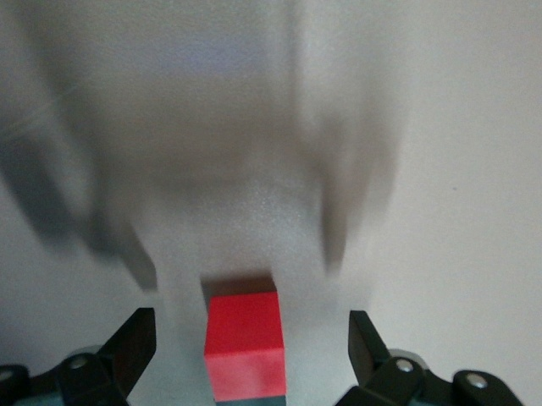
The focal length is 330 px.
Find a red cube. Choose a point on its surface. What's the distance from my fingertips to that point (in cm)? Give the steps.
Where the fingertips would meet: pixel (253, 330), depth: about 16.4 cm
Red cube: pixel (243, 354), depth: about 13.0 cm
Ahead = object depth - fingertip depth = 13.0 - 16.4 = -3.4 cm
Right of the fingertips: about -0.2 cm
Down from the fingertips: about -0.3 cm
Straight-line distance = sqrt(ahead^2 + right^2 + down^2) = sqrt((-3.4)^2 + (-0.2)^2 + (-0.3)^2) = 3.4 cm
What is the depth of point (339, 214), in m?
0.14
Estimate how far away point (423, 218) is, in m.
0.15
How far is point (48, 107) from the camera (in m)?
0.11
